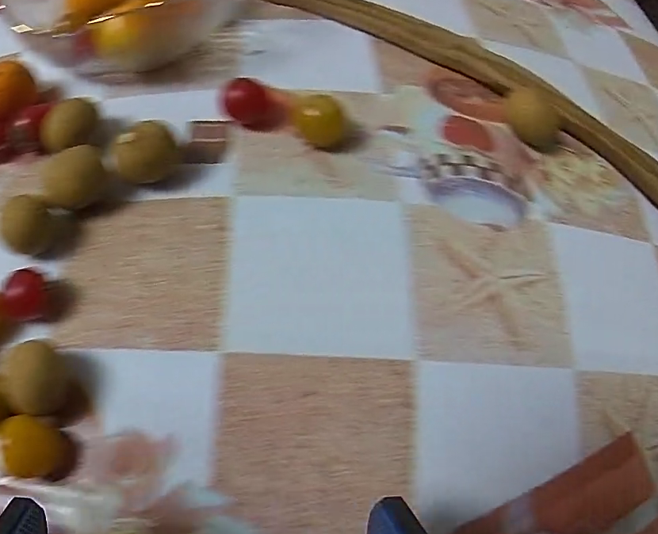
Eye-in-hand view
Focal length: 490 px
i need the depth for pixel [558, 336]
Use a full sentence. The image puts pixel [558, 336] at a depth of 17.3 centimetres.
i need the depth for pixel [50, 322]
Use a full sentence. The image puts pixel [50, 322] at a depth of 15.8 centimetres.
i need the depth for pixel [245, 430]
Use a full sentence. The image puts pixel [245, 430] at a depth of 14.6 centimetres.
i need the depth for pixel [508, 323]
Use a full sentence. The image puts pixel [508, 323] at a depth of 17.3 centimetres.
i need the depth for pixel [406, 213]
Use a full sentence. The image puts pixel [406, 213] at a depth of 19.0 centimetres.
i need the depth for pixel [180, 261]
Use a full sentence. The image puts pixel [180, 261] at a depth of 17.3 centimetres.
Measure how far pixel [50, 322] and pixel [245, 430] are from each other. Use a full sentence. The 3D distance between pixel [50, 322] and pixel [245, 430] comes to 8.4 centimetres.
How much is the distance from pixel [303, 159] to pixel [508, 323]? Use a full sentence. The distance separating pixel [303, 159] and pixel [508, 323] is roughly 10.2 centimetres.
